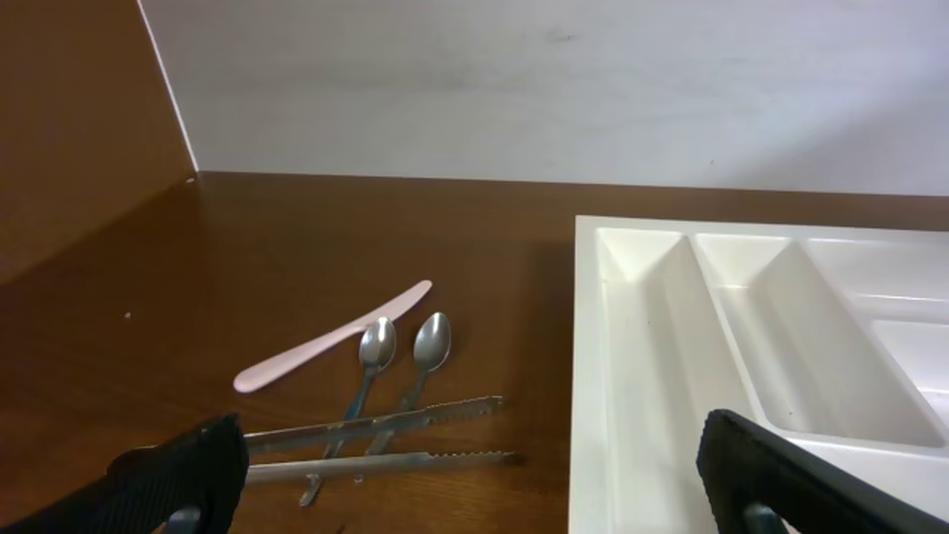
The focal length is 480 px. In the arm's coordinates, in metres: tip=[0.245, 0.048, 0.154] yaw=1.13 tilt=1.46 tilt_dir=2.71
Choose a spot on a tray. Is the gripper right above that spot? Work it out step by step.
Tray: pixel (776, 324)
Where the gripper would land: below the image
Gap right in the image ≈ 0.230 m
Gap up in the image ≈ 0.232 m
Image right, in the arm's axes = (cos(yaw), sin(yaw)) = (cos(1.13), sin(1.13)) = (0.427, 0.904)
Image up, in the arm's axes = (-sin(yaw), cos(yaw)) = (-0.904, 0.427)
Move = gap right × image right + gap up × image up = 0.230 × (0.427, 0.904) + 0.232 × (-0.904, 0.427) = (-0.112, 0.307) m
Target = tip + move = (0.245, 0.048) + (-0.112, 0.307) = (0.133, 0.355) m
Length of the move = √((-0.112)² + 0.307²) = 0.327 m
Lined up (within 0.02 m)? 0.327 ≥ 0.02, so no
